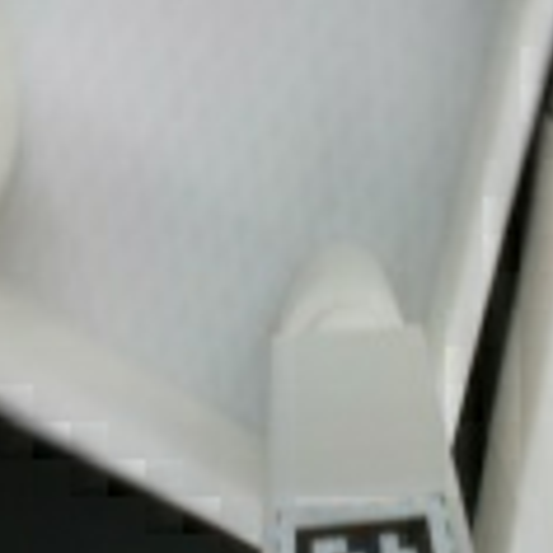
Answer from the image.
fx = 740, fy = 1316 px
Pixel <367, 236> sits 19 centimeters from the camera.
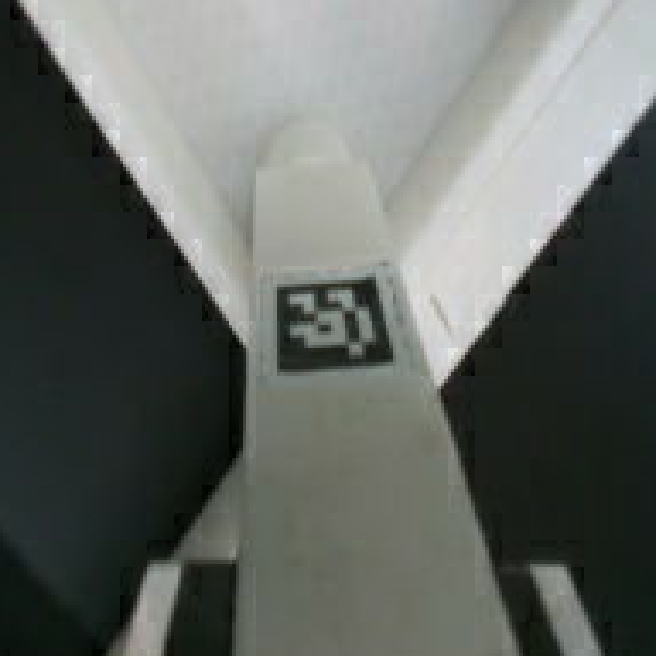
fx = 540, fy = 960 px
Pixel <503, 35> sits 17 centimeters from the camera.
